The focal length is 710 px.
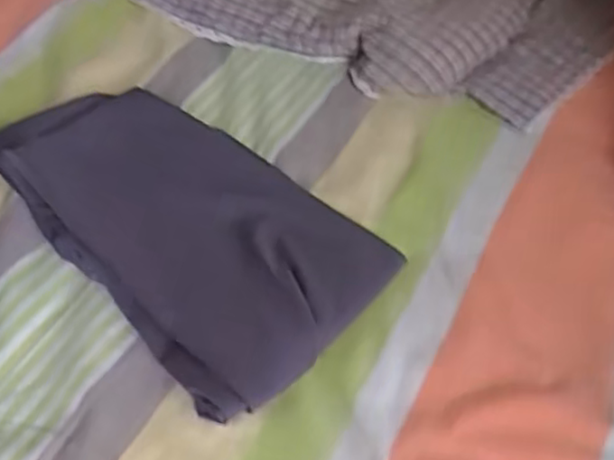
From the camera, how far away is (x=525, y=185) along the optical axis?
1.943ft

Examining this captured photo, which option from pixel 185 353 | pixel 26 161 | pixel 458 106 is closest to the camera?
pixel 185 353

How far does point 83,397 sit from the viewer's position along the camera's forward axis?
42.4cm

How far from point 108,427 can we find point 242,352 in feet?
0.30

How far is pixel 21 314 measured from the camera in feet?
1.51

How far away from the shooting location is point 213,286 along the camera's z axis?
1.525 feet

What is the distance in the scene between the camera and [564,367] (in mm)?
468

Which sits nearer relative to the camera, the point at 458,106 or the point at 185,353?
the point at 185,353

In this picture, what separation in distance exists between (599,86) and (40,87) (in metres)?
0.49

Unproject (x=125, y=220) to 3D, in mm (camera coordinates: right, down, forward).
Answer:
(-128, -7, 493)

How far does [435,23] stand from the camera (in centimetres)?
64.9

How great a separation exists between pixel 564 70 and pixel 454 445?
40.3 cm

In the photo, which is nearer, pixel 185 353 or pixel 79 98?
pixel 185 353

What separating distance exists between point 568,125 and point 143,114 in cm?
36.5

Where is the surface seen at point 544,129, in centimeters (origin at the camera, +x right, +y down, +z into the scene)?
(20.8, -8.8, 63.1)

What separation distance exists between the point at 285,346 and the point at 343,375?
4.6 cm

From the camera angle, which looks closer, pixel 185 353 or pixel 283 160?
pixel 185 353

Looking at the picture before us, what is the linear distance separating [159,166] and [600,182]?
346mm

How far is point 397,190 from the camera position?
575 mm

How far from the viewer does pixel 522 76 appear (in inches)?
26.09

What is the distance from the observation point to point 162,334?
1.467 ft

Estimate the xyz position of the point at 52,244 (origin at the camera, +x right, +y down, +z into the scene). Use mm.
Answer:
(-181, 10, 497)

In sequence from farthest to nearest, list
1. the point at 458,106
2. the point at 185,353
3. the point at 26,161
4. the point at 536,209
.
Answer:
1. the point at 458,106
2. the point at 536,209
3. the point at 26,161
4. the point at 185,353
